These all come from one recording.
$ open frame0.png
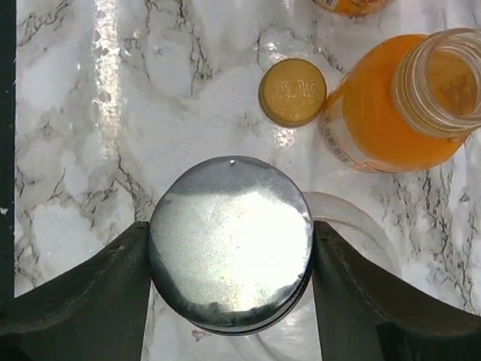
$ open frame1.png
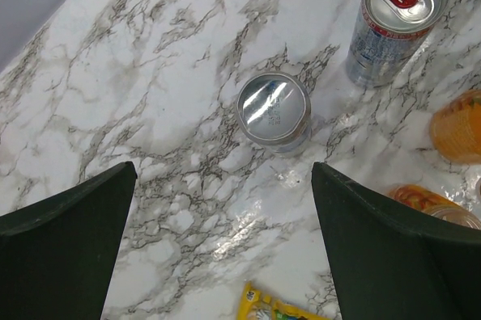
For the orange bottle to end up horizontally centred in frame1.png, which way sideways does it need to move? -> Left.
